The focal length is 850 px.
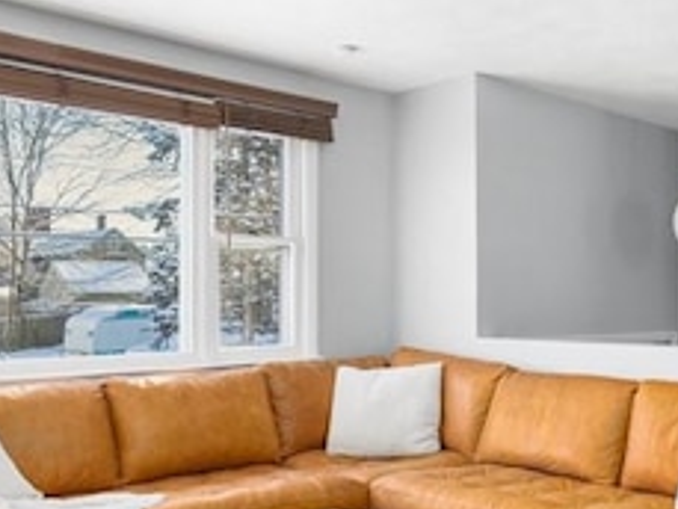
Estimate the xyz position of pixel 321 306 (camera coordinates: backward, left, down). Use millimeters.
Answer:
(-4394, 67, 275)

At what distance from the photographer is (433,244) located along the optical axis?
446 centimetres

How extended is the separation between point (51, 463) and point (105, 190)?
4.08ft

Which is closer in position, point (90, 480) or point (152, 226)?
point (90, 480)

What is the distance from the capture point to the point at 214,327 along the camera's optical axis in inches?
160

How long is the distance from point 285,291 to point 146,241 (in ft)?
2.46

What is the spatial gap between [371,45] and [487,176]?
35.2 inches

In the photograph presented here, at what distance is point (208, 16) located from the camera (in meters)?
3.57

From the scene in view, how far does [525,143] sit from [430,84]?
59cm

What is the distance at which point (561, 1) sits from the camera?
3.19 m

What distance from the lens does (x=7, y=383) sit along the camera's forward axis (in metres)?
3.42

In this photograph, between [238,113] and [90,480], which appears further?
[238,113]

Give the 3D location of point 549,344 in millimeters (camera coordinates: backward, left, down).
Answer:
(-3828, -986, 422)

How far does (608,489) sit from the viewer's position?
296 cm

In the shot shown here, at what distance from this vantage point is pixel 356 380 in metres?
3.86

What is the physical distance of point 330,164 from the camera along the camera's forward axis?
4495 millimetres

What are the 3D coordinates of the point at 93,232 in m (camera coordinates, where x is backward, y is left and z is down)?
(-3.81, 1.01, -0.08)

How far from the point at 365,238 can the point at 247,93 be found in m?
1.00

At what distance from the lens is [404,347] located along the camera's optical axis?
179 inches

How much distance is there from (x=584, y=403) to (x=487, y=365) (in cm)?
66
